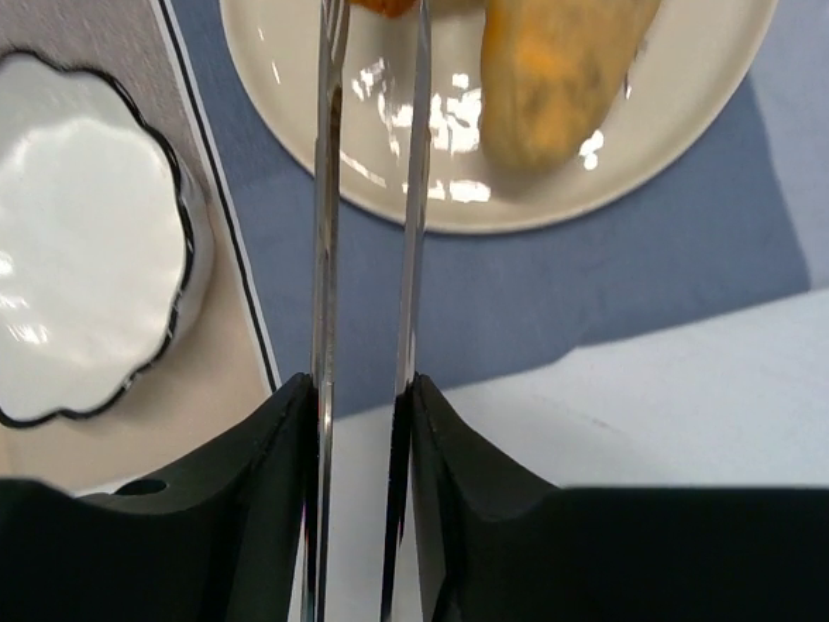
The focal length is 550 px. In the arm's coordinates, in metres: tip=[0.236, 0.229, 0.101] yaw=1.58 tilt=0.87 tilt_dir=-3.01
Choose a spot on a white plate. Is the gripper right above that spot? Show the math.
White plate: at (288, 79)
Where the gripper would land: (400, 362)
Gap right in the image ≈ -0.044 m
Gap up in the image ≈ 0.114 m
Image right, in the arm's axes = (cos(yaw), sin(yaw)) = (cos(1.58), sin(1.58)) = (-0.009, 1.000)
Image up, in the arm's axes = (-sin(yaw), cos(yaw)) = (-1.000, -0.009)
Move = gap right × image right + gap up × image up = -0.044 × (-0.009, 1.000) + 0.114 × (-1.000, -0.009) = (-0.114, -0.045) m
Target = tip + move = (0.236, 0.229) + (-0.114, -0.045) = (0.122, 0.184) m
Length of the move = √((-0.114)² + (-0.045)²) = 0.123 m
Lined up (within 0.02 m)? 0.123 ≥ 0.02, so no
